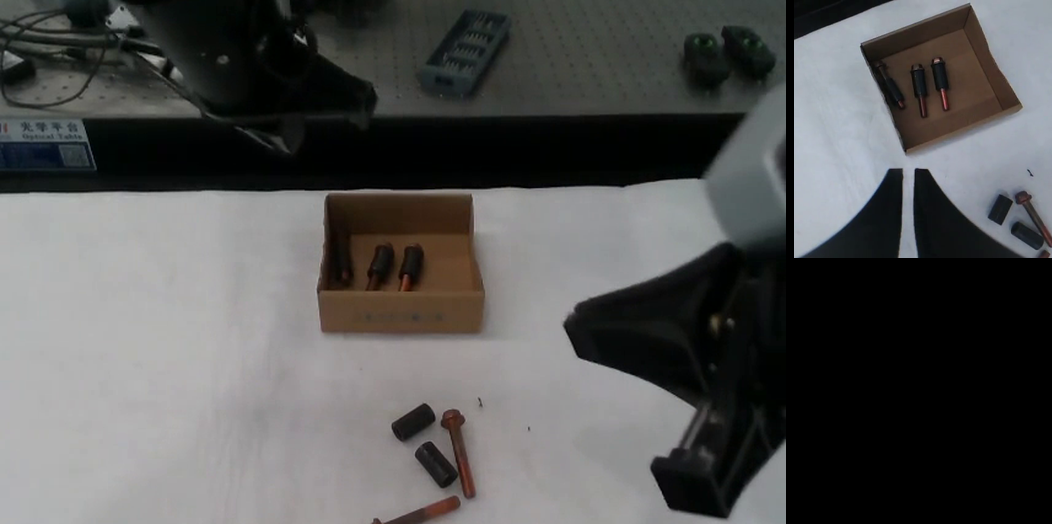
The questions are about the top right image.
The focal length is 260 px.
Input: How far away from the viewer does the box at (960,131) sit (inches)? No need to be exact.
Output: Maybe 12 inches.
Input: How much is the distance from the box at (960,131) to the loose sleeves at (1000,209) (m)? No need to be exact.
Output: Roughly 0.10 meters in a straight line.
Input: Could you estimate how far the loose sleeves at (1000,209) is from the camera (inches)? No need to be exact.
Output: It's about 12 inches away.
